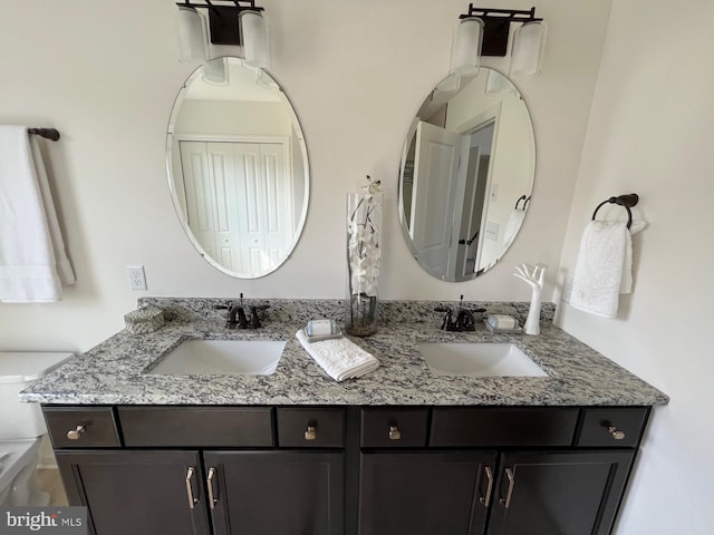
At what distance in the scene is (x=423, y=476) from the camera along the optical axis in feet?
3.30

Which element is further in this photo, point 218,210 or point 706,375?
point 218,210

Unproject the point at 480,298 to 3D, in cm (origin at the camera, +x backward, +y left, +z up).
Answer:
(-147, -64, -16)

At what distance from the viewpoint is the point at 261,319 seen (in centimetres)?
142

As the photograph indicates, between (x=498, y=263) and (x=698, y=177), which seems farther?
(x=498, y=263)

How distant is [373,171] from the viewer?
131cm

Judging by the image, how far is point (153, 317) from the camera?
4.26 ft

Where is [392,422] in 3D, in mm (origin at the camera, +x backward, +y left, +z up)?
(-945, -117, -520)

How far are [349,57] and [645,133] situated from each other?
116 centimetres

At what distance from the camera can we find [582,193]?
131 cm

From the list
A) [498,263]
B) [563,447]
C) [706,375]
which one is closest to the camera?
[706,375]

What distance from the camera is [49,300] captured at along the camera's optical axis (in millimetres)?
1285

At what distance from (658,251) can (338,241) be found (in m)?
1.20

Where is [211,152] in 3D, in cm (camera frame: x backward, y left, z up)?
(-128, 66, 52)

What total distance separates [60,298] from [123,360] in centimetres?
56

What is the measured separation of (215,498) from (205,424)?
303 millimetres

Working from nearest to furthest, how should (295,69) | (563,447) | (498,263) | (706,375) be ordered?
(706,375)
(563,447)
(295,69)
(498,263)

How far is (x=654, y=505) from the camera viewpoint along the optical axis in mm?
971

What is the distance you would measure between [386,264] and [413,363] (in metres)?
0.50

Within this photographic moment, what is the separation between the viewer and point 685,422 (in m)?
0.89

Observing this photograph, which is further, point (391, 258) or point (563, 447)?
point (391, 258)

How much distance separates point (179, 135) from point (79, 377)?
1.01 metres

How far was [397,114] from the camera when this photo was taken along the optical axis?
49.4 inches
